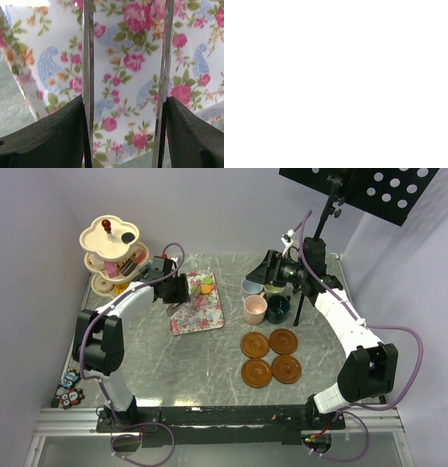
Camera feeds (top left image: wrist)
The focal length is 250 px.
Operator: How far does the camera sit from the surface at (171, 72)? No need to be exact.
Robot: The depth is 243 millimetres.
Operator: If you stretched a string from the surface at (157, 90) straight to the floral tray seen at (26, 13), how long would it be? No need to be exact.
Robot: My estimate is 137 millimetres.
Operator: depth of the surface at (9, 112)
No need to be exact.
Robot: About 228 millimetres from the camera.
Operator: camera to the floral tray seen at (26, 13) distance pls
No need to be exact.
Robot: It's roughly 202 millimetres from the lens.
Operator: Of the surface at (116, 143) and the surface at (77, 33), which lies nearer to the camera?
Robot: The surface at (77, 33) is nearer the lens.
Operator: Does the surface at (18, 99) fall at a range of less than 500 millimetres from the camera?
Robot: Yes
